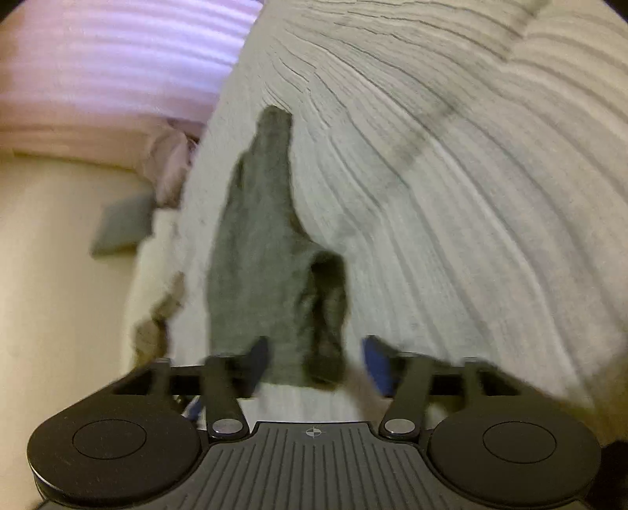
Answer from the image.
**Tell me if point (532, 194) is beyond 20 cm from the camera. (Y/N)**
N

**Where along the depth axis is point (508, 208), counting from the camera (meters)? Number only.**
0.099

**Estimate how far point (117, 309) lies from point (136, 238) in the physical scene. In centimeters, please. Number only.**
39.1

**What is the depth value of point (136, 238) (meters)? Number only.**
1.356

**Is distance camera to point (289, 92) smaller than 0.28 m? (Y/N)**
N

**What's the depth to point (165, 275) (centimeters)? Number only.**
125.1

